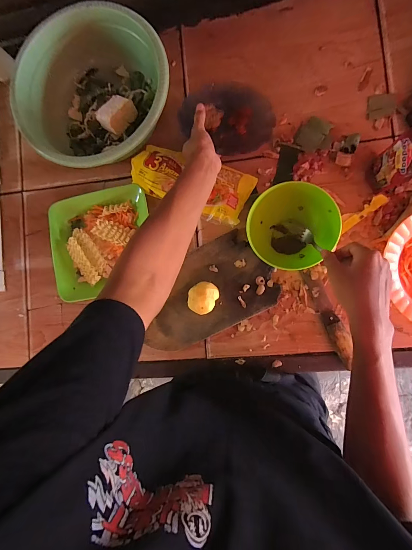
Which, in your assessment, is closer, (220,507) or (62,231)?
(220,507)

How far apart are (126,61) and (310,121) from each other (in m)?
0.418

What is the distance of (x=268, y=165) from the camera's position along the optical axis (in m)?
0.560

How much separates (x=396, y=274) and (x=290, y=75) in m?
0.451

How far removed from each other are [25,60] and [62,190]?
24.2cm

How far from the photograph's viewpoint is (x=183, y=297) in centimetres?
54.9

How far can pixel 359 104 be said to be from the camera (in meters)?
0.541

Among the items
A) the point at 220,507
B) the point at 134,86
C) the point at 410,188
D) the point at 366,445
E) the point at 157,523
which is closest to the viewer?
the point at 157,523

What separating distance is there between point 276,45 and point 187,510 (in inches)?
30.17

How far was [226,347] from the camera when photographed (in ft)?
1.790

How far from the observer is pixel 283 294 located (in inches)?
21.09

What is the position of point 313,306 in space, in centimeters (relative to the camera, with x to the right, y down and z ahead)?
(20.5, 6.1, 52.5)

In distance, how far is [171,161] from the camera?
1.777 feet

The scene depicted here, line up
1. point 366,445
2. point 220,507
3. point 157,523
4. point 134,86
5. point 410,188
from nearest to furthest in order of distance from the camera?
point 157,523 < point 220,507 < point 366,445 < point 410,188 < point 134,86

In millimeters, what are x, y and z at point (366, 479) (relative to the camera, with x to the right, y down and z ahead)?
(192, 244, 331)

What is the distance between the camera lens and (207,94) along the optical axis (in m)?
0.557

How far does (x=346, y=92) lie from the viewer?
546mm

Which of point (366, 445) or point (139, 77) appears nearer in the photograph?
point (366, 445)

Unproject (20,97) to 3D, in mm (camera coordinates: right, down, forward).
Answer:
(-358, -342, 525)

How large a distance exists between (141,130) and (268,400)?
50.0cm

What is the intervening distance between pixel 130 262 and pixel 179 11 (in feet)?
2.164

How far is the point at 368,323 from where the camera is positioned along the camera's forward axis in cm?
33.3

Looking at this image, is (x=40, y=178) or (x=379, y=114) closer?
(x=379, y=114)
